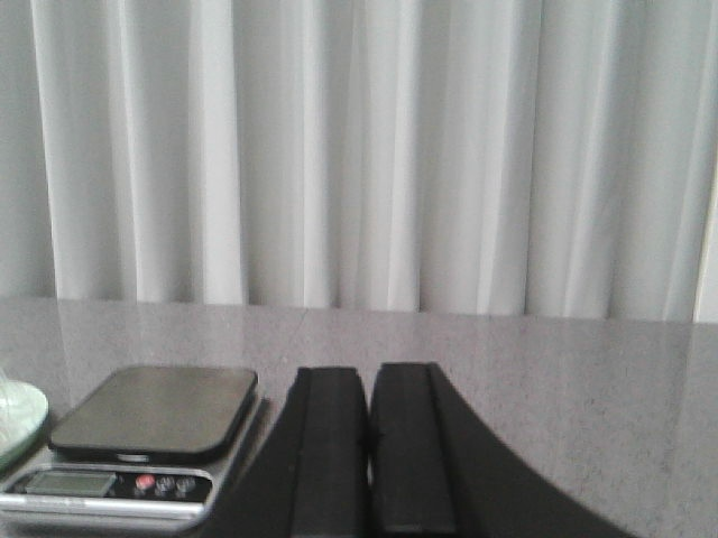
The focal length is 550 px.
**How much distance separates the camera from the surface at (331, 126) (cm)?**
79.7 cm

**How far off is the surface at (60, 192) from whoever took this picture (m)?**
0.842 m

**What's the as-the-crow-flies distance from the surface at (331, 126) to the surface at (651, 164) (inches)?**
17.8 in

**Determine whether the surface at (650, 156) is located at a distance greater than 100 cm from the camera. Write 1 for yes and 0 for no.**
0

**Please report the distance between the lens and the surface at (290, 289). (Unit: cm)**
87.0 cm

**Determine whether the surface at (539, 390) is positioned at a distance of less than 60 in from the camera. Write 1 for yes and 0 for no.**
1

